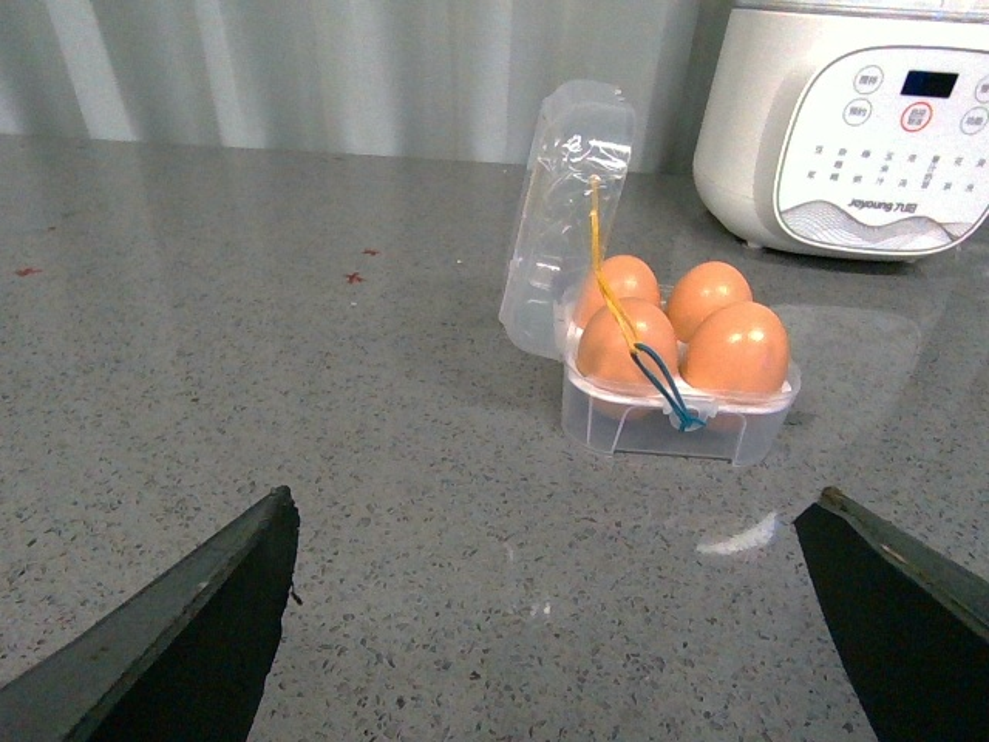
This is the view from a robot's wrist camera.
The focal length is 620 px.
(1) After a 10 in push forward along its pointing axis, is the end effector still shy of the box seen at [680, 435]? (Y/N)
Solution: N
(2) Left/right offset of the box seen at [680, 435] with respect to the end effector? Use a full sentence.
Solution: Measured sideways from the fingers, the position of the box seen at [680, 435] is 7.0 cm right.
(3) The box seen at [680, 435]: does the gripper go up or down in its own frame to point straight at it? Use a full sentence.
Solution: In the tool frame, the vertical direction toward the box seen at [680, 435] is down.
